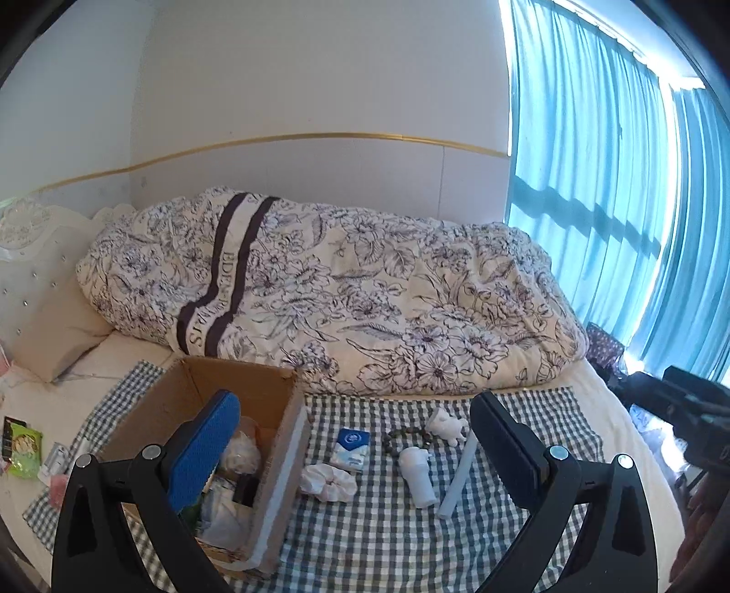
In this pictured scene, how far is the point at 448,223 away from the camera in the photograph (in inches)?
33.64

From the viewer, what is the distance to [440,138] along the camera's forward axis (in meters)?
1.025

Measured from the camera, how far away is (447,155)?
1.056 metres

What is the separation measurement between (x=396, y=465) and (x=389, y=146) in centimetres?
117.8

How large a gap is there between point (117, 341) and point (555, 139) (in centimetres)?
207.8

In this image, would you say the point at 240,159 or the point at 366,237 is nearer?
the point at 366,237

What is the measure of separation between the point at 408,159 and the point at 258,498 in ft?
4.122

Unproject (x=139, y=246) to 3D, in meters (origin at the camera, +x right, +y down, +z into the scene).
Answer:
(-0.694, -0.217, 0.698)

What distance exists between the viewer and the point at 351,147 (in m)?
1.078

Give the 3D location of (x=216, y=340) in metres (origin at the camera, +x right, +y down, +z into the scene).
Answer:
(-0.297, 0.059, 0.557)

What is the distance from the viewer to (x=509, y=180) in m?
1.075

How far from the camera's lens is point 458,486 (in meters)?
0.357

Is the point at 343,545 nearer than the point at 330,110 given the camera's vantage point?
Yes

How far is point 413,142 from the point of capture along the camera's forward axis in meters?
1.046

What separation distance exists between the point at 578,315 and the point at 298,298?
69.57 inches

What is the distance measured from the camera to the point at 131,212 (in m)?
1.151

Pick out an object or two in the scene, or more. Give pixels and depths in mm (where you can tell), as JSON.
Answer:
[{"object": "pale stick", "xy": [457, 477], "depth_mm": 374}, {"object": "blue-white tissue pack", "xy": [350, 449], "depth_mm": 420}, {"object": "white scrunchie", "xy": [329, 483], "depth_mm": 361}, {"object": "cardboard box", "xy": [278, 460], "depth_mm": 274}, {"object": "floral duvet", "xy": [342, 292], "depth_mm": 722}, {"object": "dark bead bracelet", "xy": [401, 433]}]

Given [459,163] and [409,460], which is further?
[459,163]
